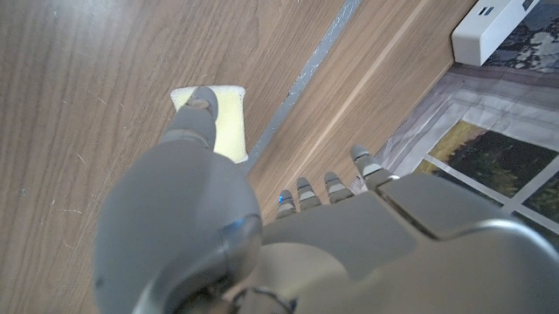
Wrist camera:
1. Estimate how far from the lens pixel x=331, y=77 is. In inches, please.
~11.3 inches
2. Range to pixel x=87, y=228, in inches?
~10.0 inches
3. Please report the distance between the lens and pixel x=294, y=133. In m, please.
~0.311 metres
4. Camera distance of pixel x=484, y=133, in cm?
~31.9 centimetres
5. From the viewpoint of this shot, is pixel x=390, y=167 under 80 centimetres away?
yes
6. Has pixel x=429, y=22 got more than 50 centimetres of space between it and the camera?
no
